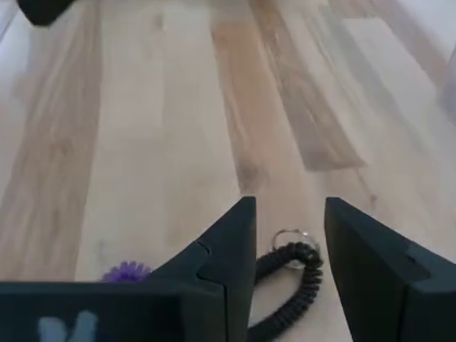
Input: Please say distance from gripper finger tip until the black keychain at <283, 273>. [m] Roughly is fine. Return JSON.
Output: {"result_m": 0.08}
